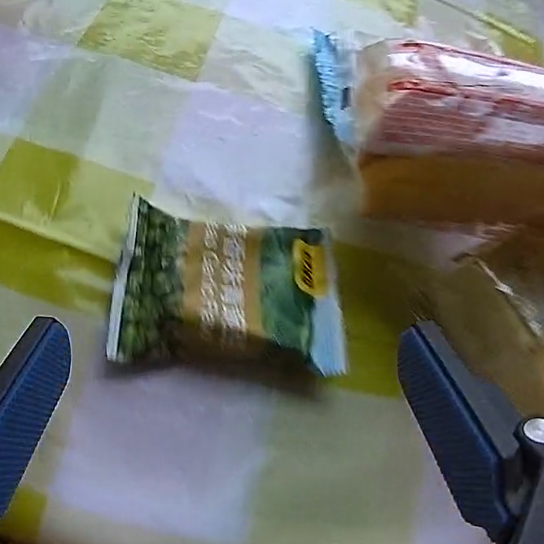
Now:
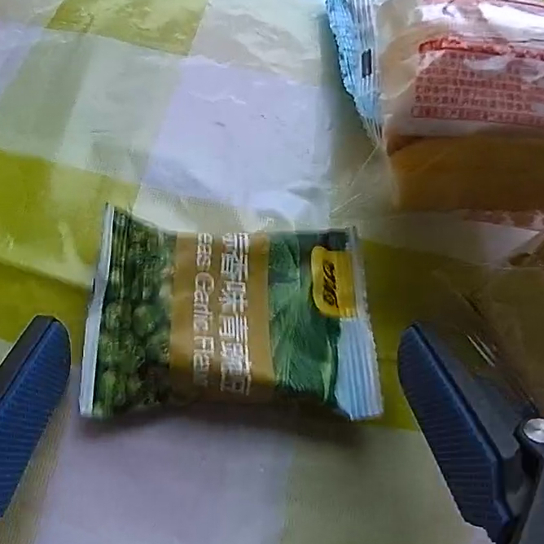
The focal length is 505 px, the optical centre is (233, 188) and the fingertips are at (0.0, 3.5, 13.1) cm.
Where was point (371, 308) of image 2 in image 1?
[340, 290]
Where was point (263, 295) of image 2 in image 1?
[256, 273]
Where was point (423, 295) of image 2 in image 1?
[383, 283]
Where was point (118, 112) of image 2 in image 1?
[137, 123]
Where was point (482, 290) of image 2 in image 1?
[430, 281]
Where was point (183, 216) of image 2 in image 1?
[191, 209]
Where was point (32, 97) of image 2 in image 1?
[64, 103]
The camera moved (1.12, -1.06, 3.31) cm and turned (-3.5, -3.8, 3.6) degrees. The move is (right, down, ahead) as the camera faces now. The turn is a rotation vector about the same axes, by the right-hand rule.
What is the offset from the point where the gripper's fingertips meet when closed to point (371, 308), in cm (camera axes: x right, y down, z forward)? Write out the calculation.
In image 1: (340, 290)
Lens distortion: small
Without the rotation = (340, 290) rotated by (3.5, 3.8, -3.6) degrees = (380, 252)
Shift in y = 252 - 308 = -56 px
Pixels from centre = 252 - 188 = 64 px
Depth = (focal length * move down - pixels from centre * move ahead) / shift = (505 * (-1.06) - 64 * 3.31) / (-56) = (-535.3 - 211.84) / (-56) = -747.14 / (-56) = 13.3 cm
Right of the camera ~ 3.8 cm
Down from the camera ~ 3.3 cm
Offset = (right, down, depth) - fingertips = (3.8, 3.3, 13.3) - (0.0, 3.5, 13.1) = (3.8, -0.2, 0.2) cm
If I closed now, would that point be between the fingertips? maybe
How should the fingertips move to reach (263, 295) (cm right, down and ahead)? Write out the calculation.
In image 1: (256, 273)
Lens distortion: small
Without the rotation = (256, 273) rotated by (3.5, 3.8, -3.6) degrees = (294, 239)
Shift in y = 239 - 295 = -56 px
Pixels from centre = 239 - 188 = 51 px
Depth = (focal length * move down - pixels from centre * move ahead) / shift = (505 * (-1.06) - 51 * 3.31) / (-56) = (-535.3 - 168.81) / (-56) = -704.11 / (-56) = 12.6 cm
Right of the camera = (x - centre x) * depth / focal length = (263 - 233) * 12.6 / 505 = 0.7 cm
Down from the camera = (y - centre y) * depth / focal length = (295 - 188) * 12.6 / 505 = 2.7 cm
Offset = (right, down, depth) - fingertips = (0.7, 2.7, 12.6) - (0.0, 3.5, 13.1) = (0.7, -0.8, -0.5) cm
If I closed now, would that point be between the fingertips? yes
